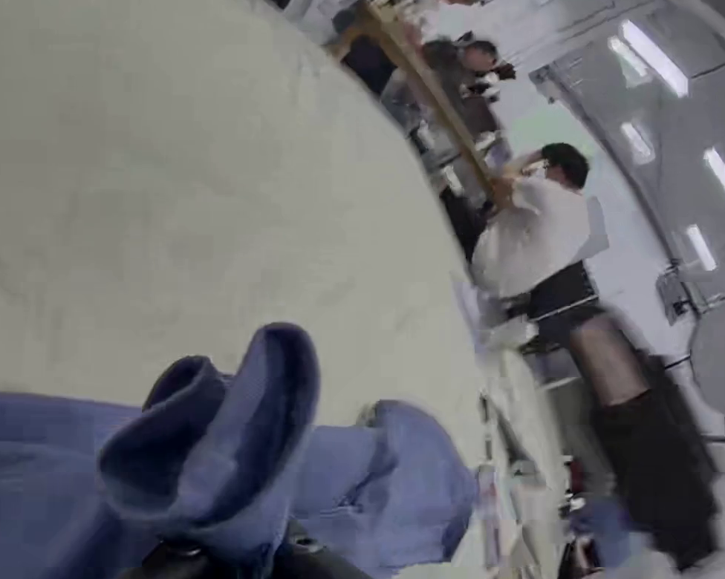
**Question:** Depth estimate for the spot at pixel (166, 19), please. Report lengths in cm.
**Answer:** 36.2 cm

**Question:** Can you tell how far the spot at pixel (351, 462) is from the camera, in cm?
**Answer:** 28.1 cm

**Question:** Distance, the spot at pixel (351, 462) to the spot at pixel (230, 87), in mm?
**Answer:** 380 mm

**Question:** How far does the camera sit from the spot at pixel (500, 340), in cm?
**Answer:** 95.9 cm

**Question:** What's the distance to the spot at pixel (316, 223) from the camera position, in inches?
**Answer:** 16.8 in

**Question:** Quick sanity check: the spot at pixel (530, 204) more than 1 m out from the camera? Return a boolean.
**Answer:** true

